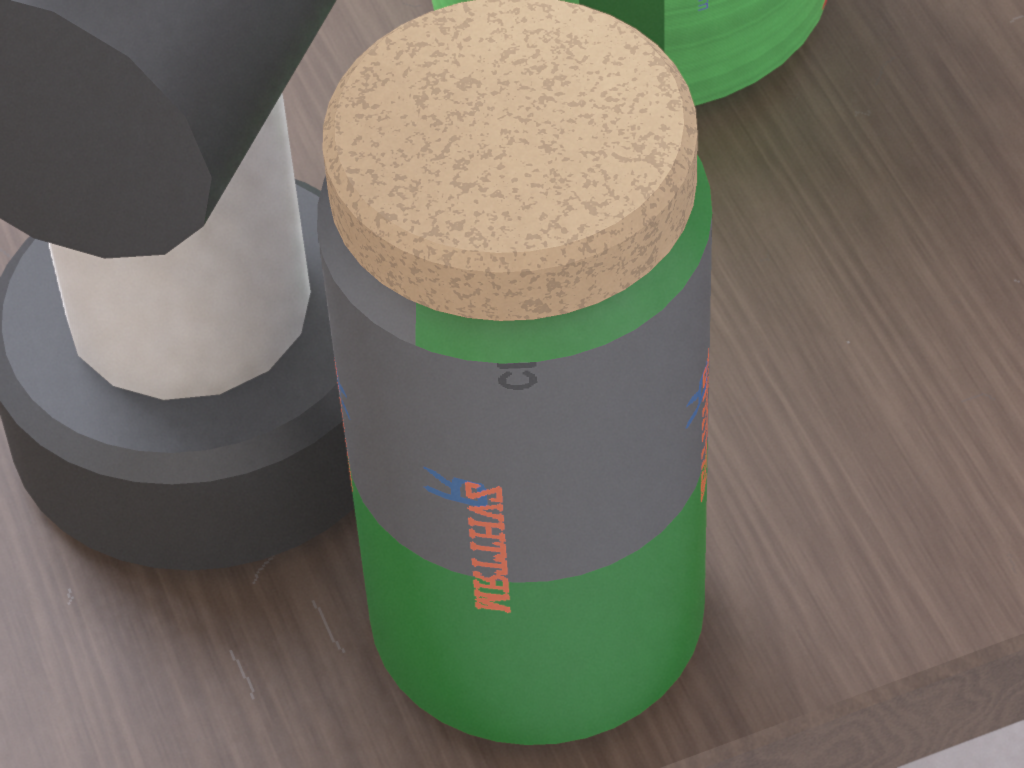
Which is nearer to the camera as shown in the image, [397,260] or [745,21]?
[397,260]

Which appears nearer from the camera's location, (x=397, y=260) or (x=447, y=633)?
(x=397, y=260)

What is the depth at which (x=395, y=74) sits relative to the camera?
0.462 m

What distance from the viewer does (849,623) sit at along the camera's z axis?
557 millimetres

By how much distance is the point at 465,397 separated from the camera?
46.0 cm

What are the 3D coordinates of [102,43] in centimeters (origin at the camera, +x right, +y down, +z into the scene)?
(-6.2, -5.2, 46.2)

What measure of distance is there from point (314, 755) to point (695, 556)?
7.9 centimetres

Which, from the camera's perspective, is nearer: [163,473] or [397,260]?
[397,260]

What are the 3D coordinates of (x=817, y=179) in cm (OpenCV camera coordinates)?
(6.3, -4.2, 62.5)

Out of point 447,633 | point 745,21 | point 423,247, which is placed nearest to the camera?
point 423,247

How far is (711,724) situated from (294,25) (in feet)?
0.484

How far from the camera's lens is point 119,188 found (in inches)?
19.24

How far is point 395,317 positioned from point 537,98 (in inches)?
1.55

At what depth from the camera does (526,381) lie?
45.5cm

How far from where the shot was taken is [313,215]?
57.7cm

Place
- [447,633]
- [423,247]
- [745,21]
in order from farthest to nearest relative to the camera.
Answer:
[745,21] → [447,633] → [423,247]

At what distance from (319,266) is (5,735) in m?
0.104

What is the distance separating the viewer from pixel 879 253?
2.007ft

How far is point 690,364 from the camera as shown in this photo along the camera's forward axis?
0.478 meters

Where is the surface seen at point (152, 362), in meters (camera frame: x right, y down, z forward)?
(-0.064, -0.004, 0.543)

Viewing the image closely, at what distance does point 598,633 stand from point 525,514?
0.039 meters

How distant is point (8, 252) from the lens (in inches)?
24.44

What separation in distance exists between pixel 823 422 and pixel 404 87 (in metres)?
0.156
